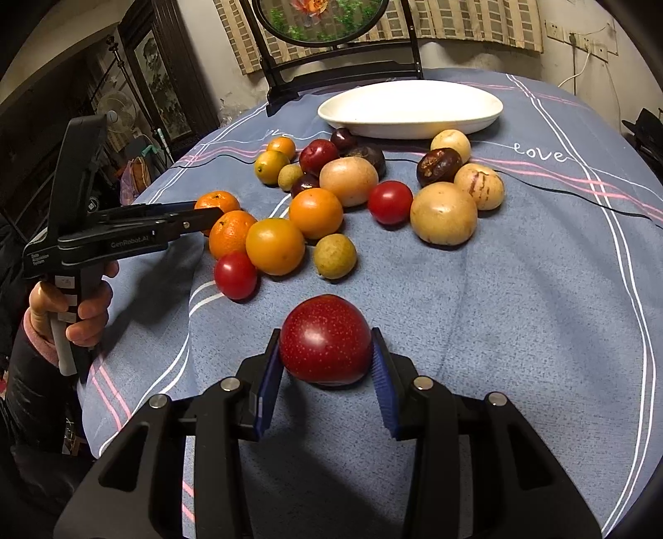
the dark red speckled fruit_width = 3.8 centimetres.
larger camera distance the white oval plate or the dark red speckled fruit = The white oval plate.
